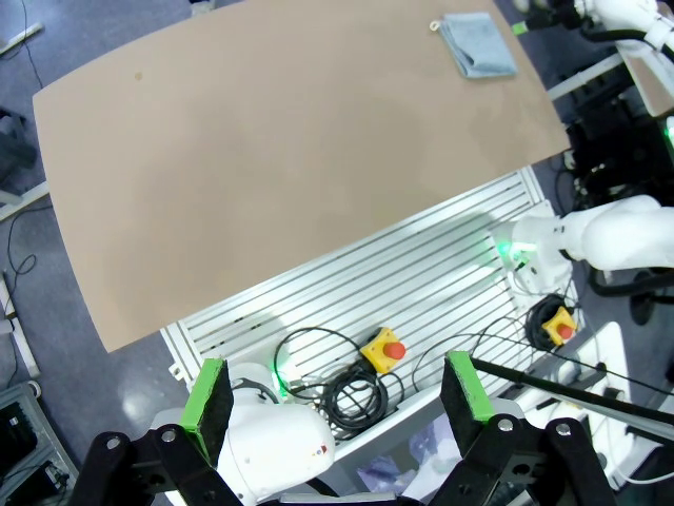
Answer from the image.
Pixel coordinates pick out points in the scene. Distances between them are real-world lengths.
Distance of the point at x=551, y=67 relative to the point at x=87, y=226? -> 254.4 centimeters
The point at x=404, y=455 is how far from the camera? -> 81.5 centimeters
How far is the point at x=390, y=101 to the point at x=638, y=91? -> 272.5 centimeters
